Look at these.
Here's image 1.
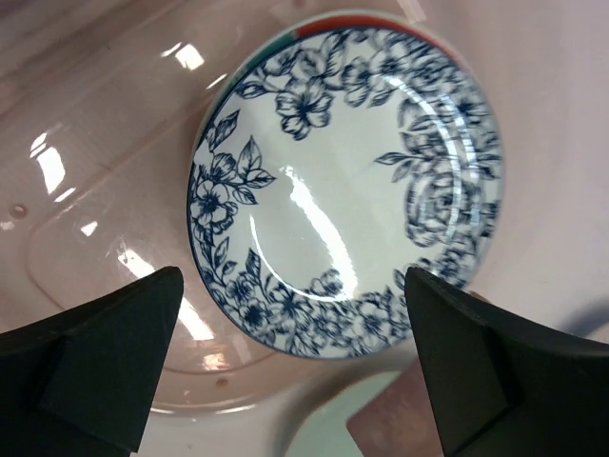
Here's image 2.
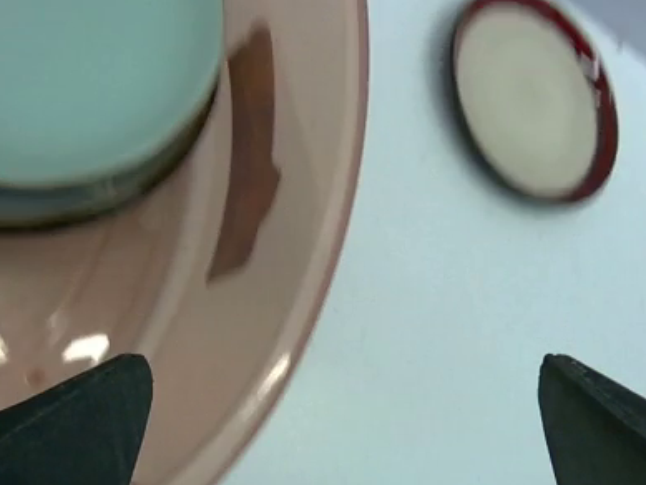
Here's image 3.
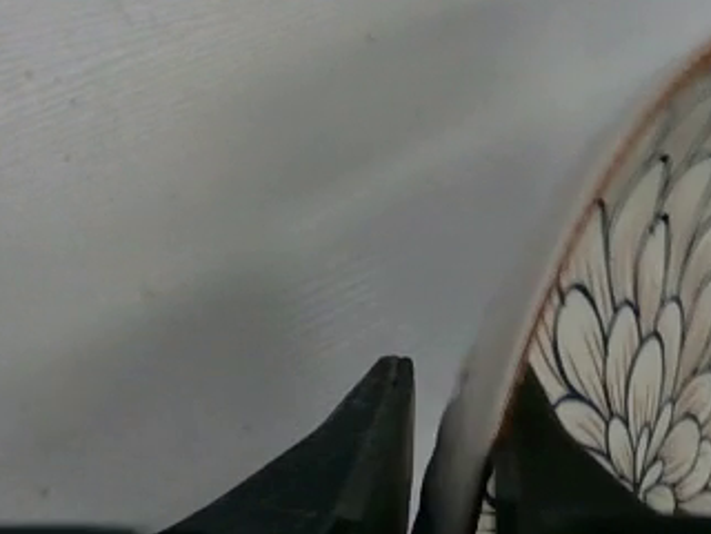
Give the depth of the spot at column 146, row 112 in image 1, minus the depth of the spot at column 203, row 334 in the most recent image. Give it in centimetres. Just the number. -13.0
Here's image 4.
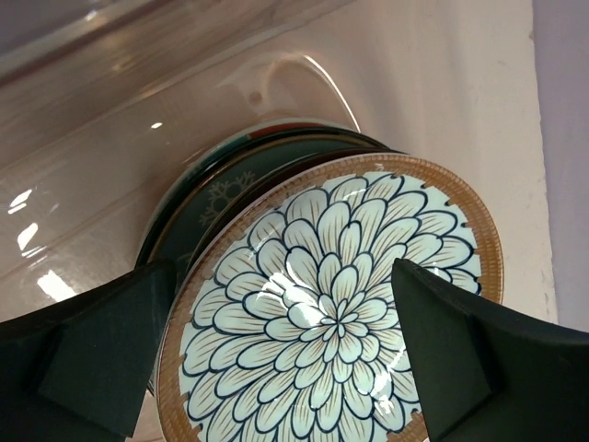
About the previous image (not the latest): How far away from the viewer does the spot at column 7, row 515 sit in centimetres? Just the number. 31.6
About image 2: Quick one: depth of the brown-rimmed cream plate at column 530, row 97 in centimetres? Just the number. 57.7
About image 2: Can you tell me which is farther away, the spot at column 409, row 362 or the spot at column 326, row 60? spot at column 409, row 362
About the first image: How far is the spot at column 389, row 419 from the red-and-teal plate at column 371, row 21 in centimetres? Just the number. 26.1
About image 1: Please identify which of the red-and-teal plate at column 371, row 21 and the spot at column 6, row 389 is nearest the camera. spot at column 6, row 389
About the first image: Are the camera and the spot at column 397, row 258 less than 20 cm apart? no
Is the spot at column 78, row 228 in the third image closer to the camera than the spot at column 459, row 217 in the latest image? no
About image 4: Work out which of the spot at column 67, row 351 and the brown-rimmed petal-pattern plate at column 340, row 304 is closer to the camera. spot at column 67, row 351
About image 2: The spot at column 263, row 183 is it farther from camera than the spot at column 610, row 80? no
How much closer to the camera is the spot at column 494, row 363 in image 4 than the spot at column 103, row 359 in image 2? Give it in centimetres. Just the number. 28.9
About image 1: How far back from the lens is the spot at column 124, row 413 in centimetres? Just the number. 10.3
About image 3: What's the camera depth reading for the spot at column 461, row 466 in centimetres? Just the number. 11.0
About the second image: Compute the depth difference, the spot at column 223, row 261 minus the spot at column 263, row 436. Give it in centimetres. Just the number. -5.4
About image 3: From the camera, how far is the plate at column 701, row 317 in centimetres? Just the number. 21.3
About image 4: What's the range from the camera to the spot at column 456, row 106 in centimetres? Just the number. 30.8
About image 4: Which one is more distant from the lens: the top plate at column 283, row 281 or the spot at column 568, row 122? spot at column 568, row 122
